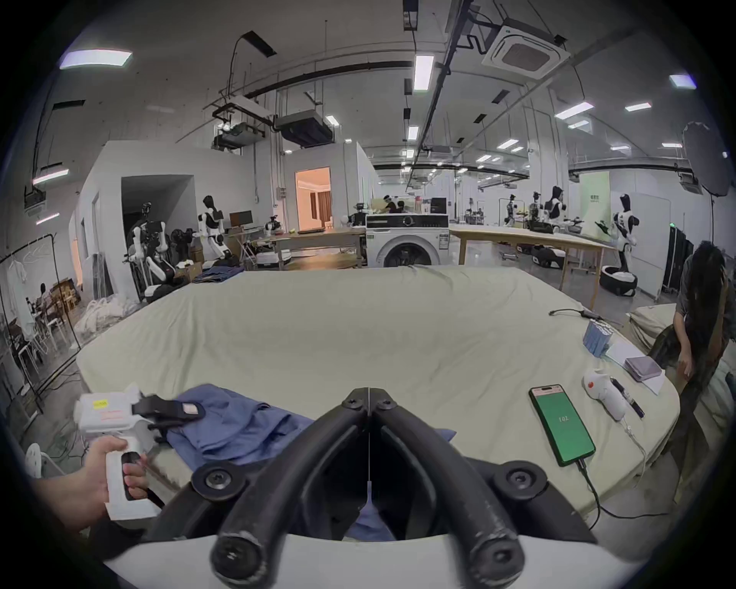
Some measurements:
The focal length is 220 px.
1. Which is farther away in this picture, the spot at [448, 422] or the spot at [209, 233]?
the spot at [209, 233]
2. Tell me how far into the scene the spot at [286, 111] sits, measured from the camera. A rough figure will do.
approx. 4.6 m
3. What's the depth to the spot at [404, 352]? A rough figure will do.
approx. 0.4 m
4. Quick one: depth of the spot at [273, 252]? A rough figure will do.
approx. 3.8 m
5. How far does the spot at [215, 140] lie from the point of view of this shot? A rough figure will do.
approx. 3.8 m
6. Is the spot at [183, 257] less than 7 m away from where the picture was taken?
yes
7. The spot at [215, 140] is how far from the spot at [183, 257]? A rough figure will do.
approx. 3.3 m
